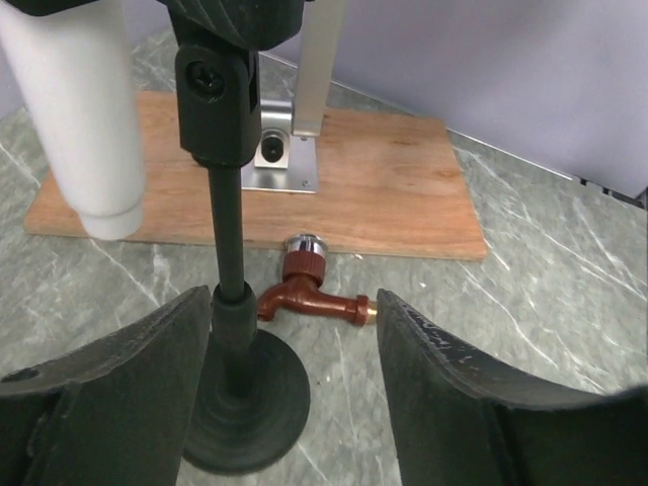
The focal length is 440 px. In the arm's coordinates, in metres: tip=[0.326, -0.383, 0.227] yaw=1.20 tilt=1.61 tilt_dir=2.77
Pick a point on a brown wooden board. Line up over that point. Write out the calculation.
Brown wooden board: pixel (390, 208)
Where the gripper would land: (269, 462)
Error right in the picture ≈ 0.109 m
Error up in the picture ≈ 0.246 m
Picture right, in the arm's axes = (cos(yaw), sin(yaw)) = (cos(1.20), sin(1.20)) = (0.362, 0.932)
Picture up, in the arm's axes = (-sin(yaw), cos(yaw)) = (-0.932, 0.362)
Move = error right × picture right + error up × picture up = 0.109 × (0.362, 0.932) + 0.246 × (-0.932, 0.362) = (-0.190, 0.191) m
Target = tip + move = (0.326, -0.383) + (-0.190, 0.191) = (0.136, -0.192) m
Length of the move = √((-0.190)² + 0.191²) = 0.269 m
Lined up before moving (within 0.02 m)? 0.269 ≥ 0.02, so no
